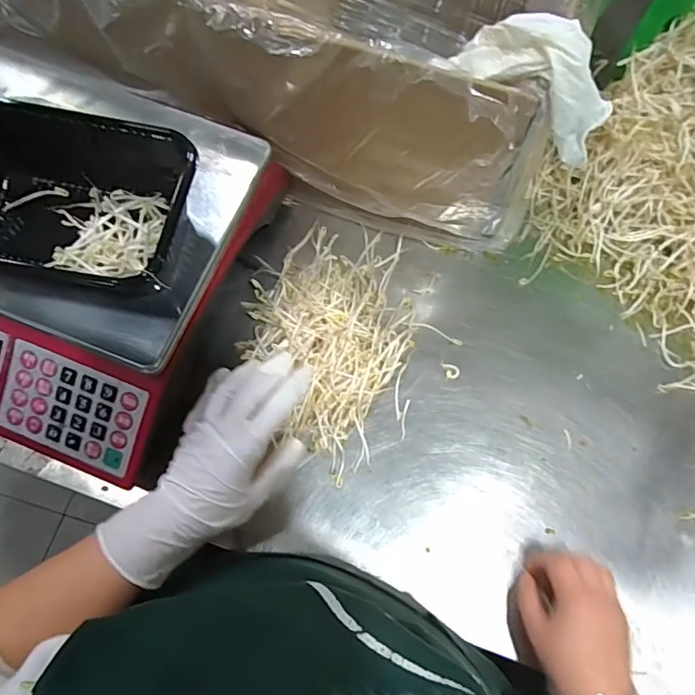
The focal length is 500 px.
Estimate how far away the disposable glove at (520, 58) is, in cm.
35.3
